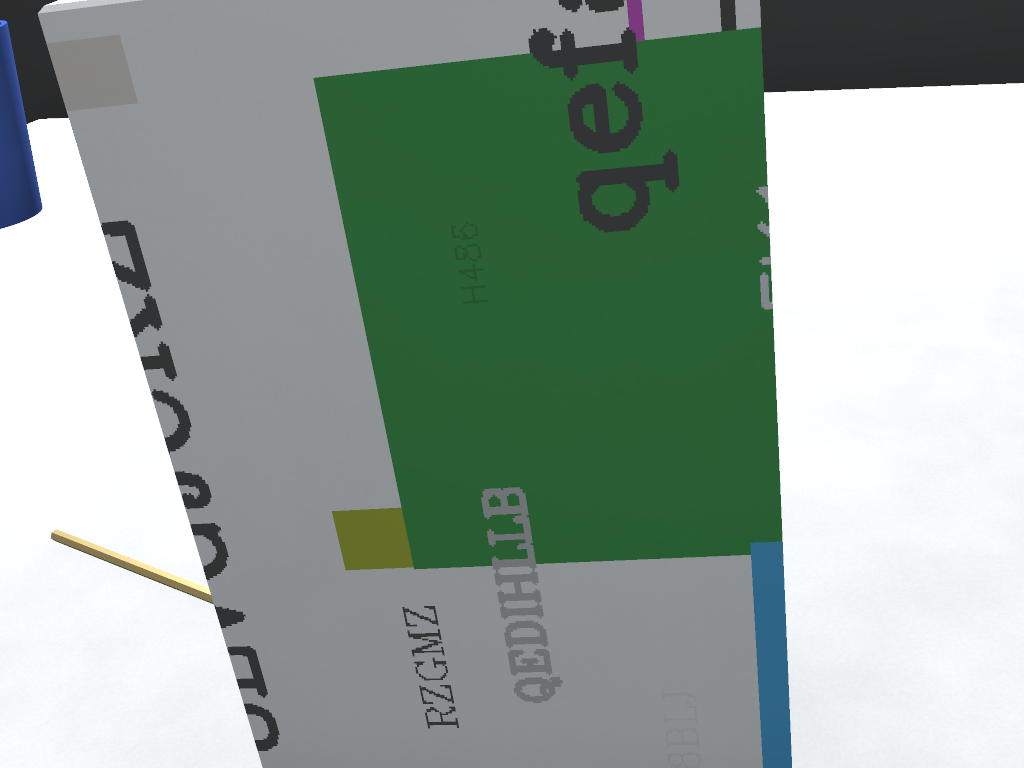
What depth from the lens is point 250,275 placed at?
0.17 meters

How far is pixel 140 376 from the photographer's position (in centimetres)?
46.4

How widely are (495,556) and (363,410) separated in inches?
1.27

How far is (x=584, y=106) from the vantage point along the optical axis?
0.519 ft

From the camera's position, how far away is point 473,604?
0.647 feet

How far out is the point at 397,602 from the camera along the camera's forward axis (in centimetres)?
19.9

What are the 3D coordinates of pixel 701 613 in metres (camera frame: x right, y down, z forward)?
(0.030, 0.037, 0.193)

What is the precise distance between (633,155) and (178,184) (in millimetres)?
64

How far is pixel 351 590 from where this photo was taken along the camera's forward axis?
7.83 inches

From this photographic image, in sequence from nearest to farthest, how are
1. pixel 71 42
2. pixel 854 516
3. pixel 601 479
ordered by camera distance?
pixel 71 42 < pixel 601 479 < pixel 854 516

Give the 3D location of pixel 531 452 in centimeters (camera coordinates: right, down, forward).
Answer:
(0.3, 1.0, 18.3)

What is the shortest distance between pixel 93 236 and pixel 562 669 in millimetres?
515

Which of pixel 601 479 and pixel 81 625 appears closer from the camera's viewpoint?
pixel 601 479

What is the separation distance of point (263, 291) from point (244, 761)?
0.13 m

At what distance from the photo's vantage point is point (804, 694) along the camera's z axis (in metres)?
0.26

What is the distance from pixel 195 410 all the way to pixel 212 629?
140mm

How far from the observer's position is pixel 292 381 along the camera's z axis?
18.2 cm

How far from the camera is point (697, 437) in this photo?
178mm

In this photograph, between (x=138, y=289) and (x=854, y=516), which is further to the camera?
(x=854, y=516)

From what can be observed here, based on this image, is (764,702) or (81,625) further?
(81,625)

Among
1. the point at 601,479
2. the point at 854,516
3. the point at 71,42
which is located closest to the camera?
the point at 71,42

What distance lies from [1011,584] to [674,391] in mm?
150

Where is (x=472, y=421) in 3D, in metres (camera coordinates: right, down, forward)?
(-0.006, 0.006, 0.182)
